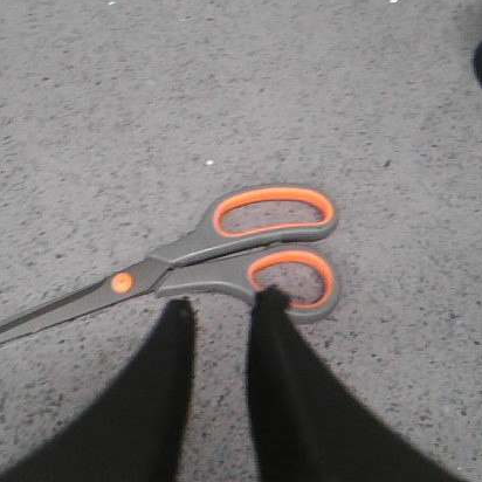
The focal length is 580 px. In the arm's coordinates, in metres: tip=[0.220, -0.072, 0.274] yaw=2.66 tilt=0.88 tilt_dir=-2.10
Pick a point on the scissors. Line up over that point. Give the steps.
Scissors: at (214, 259)
Going straight down, the gripper lands at: (185, 436)
Offset right in the picture ≈ 0.011 m
Offset up in the picture ≈ 0.086 m
Picture right, in the arm's axes = (cos(yaw), sin(yaw)) = (cos(2.66), sin(2.66)) = (-0.886, 0.463)
Picture up, in the arm's axes = (-sin(yaw), cos(yaw)) = (-0.463, -0.886)
Move = offset right × picture right + offset up × picture up = 0.011 × (-0.886, 0.463) + 0.086 × (-0.463, -0.886) = (-0.050, -0.071) m
Target = tip + move = (0.220, -0.072) + (-0.050, -0.071) = (0.170, -0.143) m
Length of the move = √((-0.050)² + (-0.071)²) = 0.087 m
Lined up before moving (within 0.02 m)? 0.087 ≥ 0.02, so no
